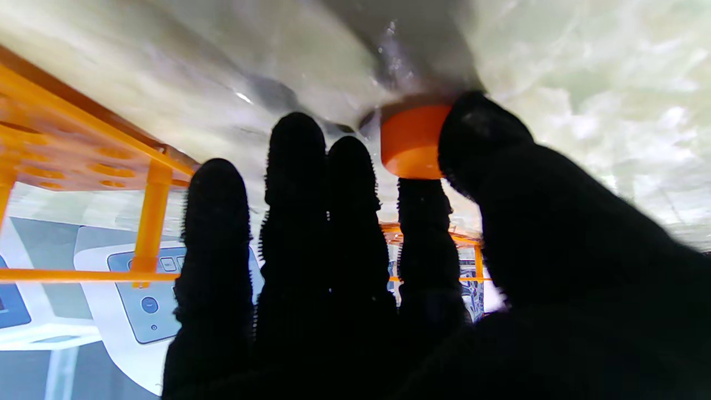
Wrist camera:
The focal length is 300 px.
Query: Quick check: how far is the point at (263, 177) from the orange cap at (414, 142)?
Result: Approx. 9.7 centimeters.
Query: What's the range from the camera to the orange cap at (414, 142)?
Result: Approx. 9.5 centimeters.
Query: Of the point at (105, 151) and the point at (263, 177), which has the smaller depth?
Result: The point at (105, 151).
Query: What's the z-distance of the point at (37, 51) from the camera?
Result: Approx. 7.2 centimeters.
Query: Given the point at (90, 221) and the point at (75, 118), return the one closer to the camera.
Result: The point at (75, 118).
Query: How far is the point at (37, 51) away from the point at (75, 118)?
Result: Approx. 2.0 centimeters.
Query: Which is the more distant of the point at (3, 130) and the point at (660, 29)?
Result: The point at (3, 130).
